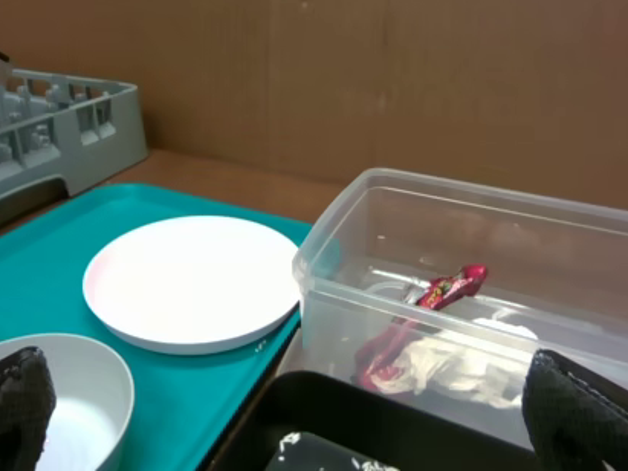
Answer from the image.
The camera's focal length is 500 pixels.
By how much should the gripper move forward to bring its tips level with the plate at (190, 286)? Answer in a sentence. The plate at (190, 286) lies ahead of the gripper tips, along the gripper axis, by 10.9 inches.
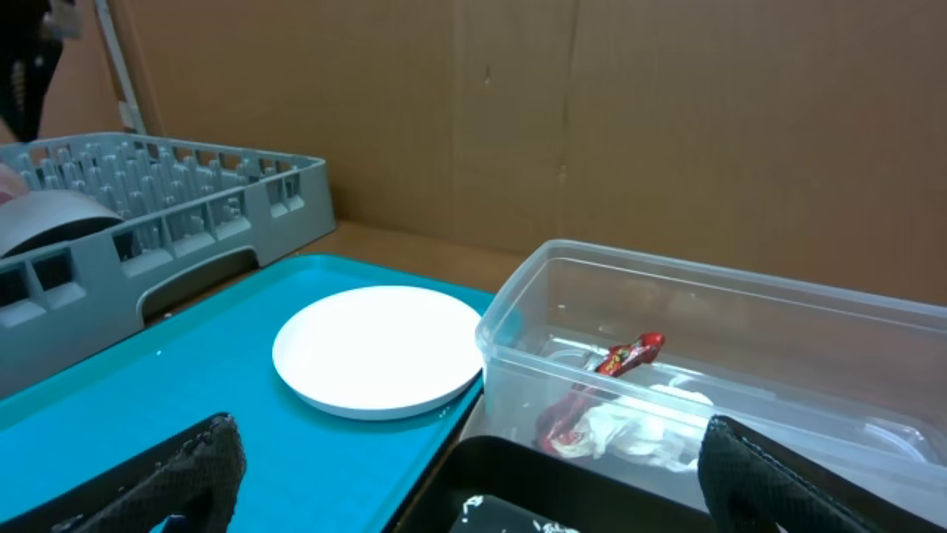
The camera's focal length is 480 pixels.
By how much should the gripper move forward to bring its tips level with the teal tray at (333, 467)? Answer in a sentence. The teal tray at (333, 467) lies ahead of the gripper tips, along the gripper axis, by 6.3 inches.
